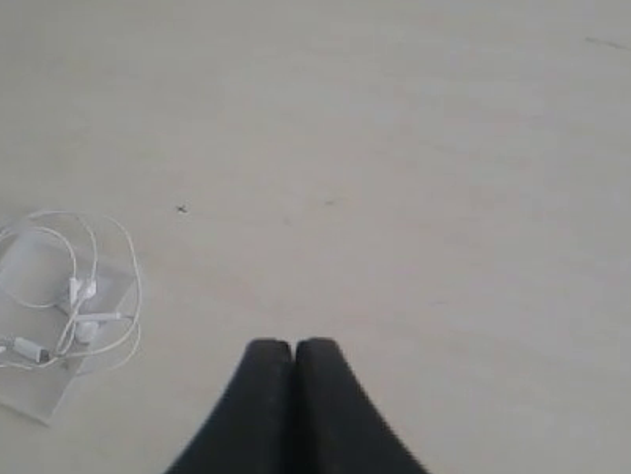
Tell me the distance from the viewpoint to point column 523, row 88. 22.9 inches
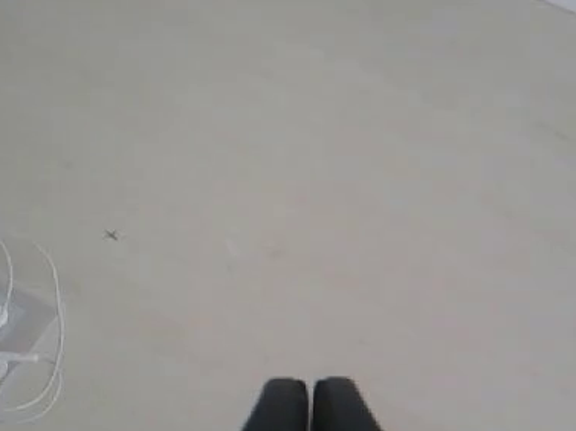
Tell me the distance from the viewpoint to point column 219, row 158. 21.2 inches
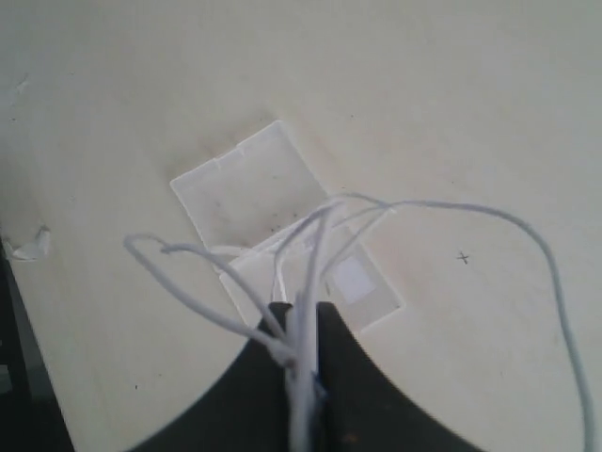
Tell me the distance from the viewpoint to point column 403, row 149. 15.6 inches
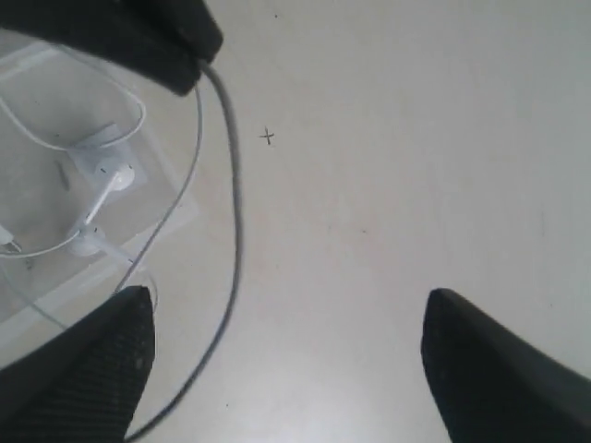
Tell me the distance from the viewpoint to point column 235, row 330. 10.9 inches
